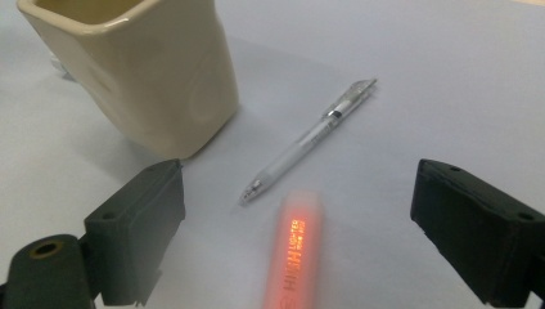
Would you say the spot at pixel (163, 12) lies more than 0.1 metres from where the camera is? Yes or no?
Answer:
yes
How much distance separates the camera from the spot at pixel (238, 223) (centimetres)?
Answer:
It's about 17.5 centimetres away.
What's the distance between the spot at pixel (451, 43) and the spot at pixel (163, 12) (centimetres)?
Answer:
I get 25.4 centimetres.
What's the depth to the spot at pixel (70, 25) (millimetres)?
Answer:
About 121 millimetres.
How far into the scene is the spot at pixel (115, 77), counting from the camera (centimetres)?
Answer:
The spot at pixel (115, 77) sits about 13.5 centimetres away.
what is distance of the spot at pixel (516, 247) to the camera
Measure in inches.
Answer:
Roughly 2.4 inches from the viewpoint.
